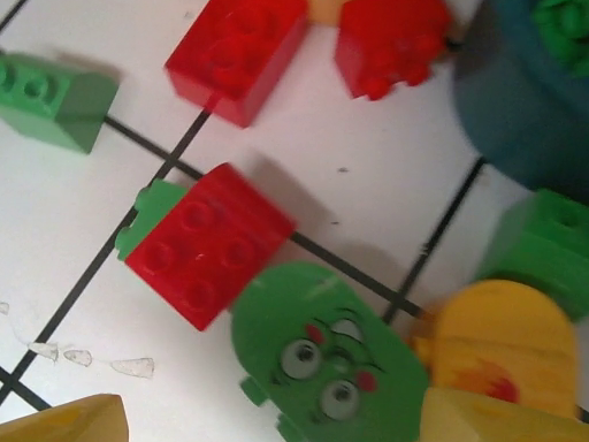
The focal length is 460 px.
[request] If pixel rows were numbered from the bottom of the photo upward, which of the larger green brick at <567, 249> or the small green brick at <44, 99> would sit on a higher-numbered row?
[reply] The small green brick.
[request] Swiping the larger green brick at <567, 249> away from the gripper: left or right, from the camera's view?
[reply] Right.
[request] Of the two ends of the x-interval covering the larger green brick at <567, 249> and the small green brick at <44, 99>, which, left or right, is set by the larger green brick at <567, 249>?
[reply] Right.
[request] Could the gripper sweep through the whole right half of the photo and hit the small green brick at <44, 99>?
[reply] No.
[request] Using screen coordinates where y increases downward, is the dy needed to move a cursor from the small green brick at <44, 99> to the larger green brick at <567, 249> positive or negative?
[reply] Positive.
